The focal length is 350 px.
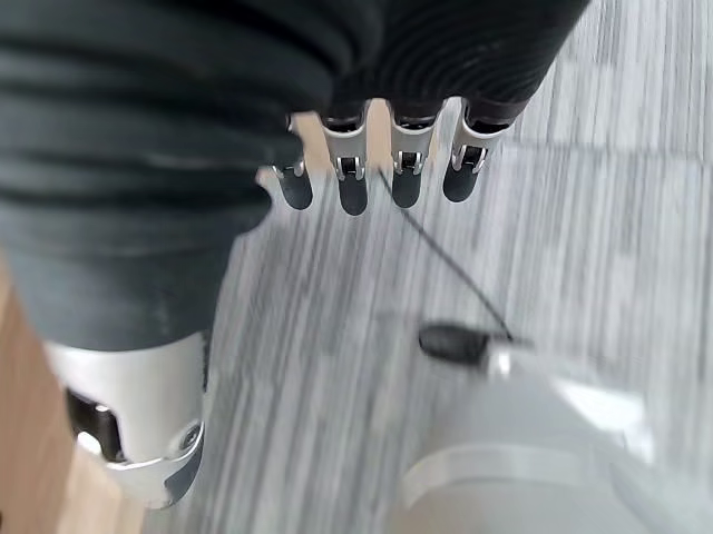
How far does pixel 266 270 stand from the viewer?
656 mm

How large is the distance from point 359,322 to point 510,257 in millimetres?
274

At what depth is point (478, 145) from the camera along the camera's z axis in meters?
0.137

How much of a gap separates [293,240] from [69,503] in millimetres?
563

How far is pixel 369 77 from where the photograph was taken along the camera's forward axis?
75 mm

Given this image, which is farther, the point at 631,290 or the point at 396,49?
the point at 631,290

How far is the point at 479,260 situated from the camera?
593 millimetres

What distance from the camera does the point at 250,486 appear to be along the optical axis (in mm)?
594

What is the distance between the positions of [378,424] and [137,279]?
0.584m

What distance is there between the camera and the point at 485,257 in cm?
59.2

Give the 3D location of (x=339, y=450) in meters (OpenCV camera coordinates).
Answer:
(0.002, 0.273, 0.580)

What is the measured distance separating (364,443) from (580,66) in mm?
731

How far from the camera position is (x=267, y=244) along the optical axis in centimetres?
66.4

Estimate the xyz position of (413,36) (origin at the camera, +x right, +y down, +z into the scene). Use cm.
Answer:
(1.4, -4.4, 6.4)

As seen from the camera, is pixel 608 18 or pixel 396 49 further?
pixel 608 18

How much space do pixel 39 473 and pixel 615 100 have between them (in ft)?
3.724

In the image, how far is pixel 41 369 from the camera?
0.610 m

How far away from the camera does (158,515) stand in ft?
2.010

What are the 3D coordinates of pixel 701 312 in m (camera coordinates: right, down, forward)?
(0.548, 0.043, 0.524)

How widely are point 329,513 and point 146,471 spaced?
592mm

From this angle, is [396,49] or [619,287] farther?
[619,287]
